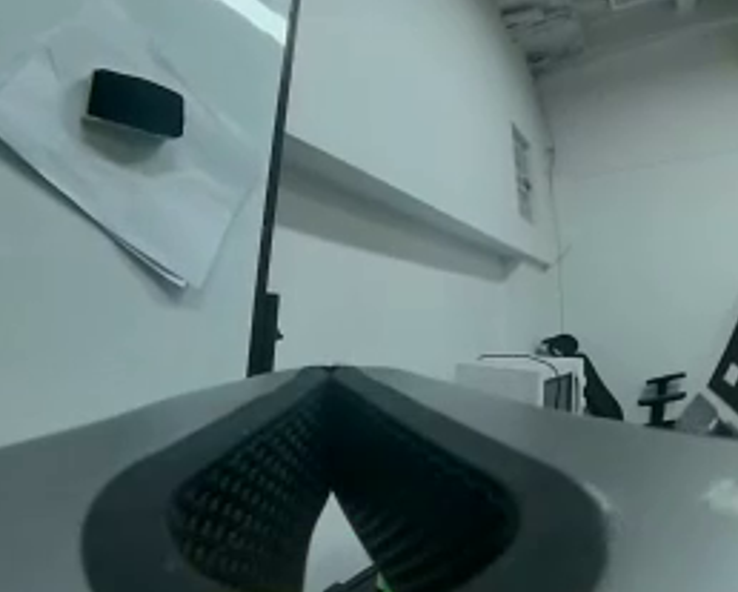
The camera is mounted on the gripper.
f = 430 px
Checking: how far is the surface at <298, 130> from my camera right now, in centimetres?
About 88.4 centimetres
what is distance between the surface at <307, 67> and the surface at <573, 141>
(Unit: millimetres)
About 2781 millimetres
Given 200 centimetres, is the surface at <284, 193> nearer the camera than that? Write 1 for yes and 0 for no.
1
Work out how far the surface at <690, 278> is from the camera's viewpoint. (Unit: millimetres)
About 2588 millimetres
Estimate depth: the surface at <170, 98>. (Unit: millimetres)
About 425 millimetres
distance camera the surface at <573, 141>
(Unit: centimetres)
About 299.9 centimetres
